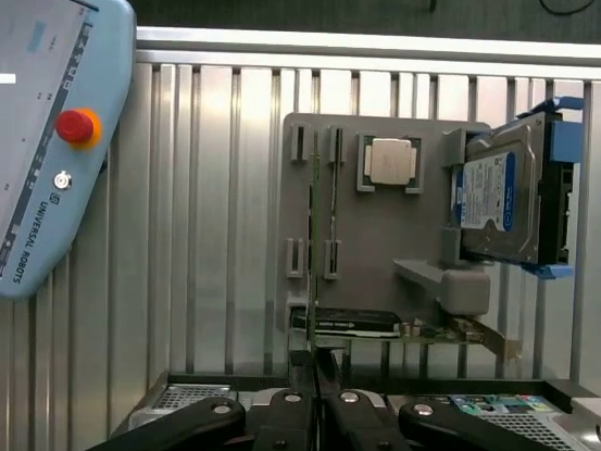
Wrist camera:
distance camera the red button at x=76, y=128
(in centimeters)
36.1 centimeters
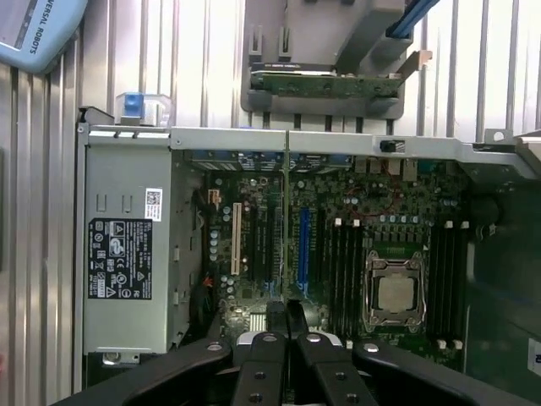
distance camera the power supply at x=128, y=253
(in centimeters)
26.0 centimeters
